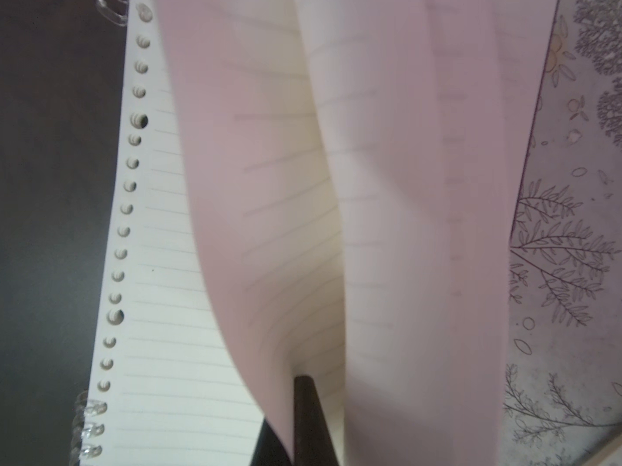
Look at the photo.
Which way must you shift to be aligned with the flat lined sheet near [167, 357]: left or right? left
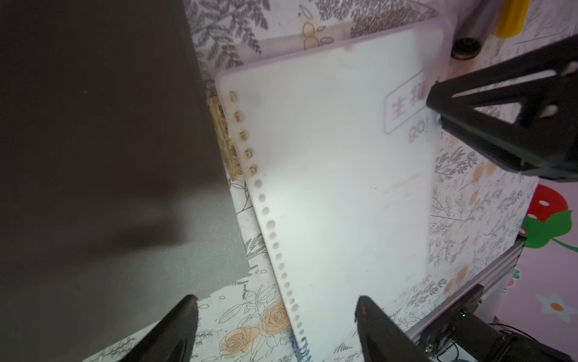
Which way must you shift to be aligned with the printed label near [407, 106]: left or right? right
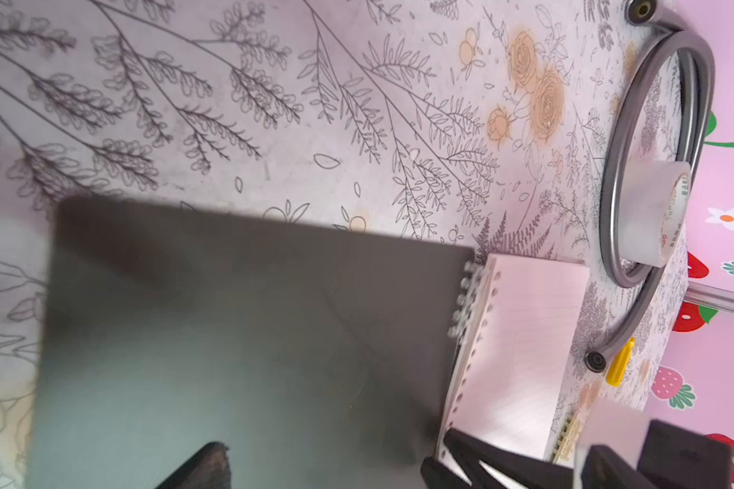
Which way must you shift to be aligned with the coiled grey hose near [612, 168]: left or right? right
